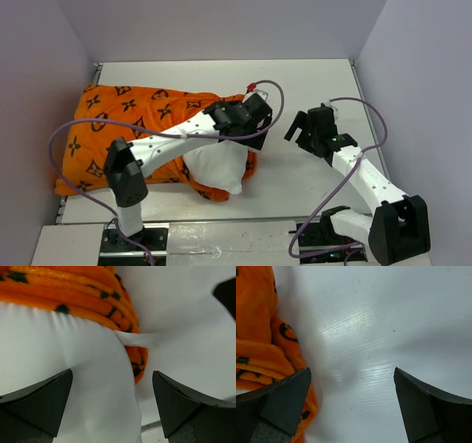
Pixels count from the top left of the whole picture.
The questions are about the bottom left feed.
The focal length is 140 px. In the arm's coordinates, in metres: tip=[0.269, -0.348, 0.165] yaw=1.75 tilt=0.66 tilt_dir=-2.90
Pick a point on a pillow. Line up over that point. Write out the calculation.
Pillow: at (94, 384)
Where the gripper would land: (113, 367)
Offset right in the picture ~ -0.020 m
Offset up in the picture ~ -0.017 m
Picture right, in the arm's axes = (cos(yaw), sin(yaw)) = (cos(1.75), sin(1.75)) = (-0.178, 0.984)
Picture up, in the arm's axes = (-sin(yaw), cos(yaw)) = (-0.984, -0.178)
Move = offset right * picture right + offset up * picture up = -0.020 * (-0.178, 0.984) + (-0.017) * (-0.984, -0.178) = (0.020, -0.017) m
Target = tip + move = (0.269, -0.348) + (0.020, -0.017) = (0.289, -0.365) m
Distance to move = sqrt(0.020**2 + (-0.017)**2) = 0.026 m
Lined up already (within 0.02 m)? 0.026 >= 0.02, so no
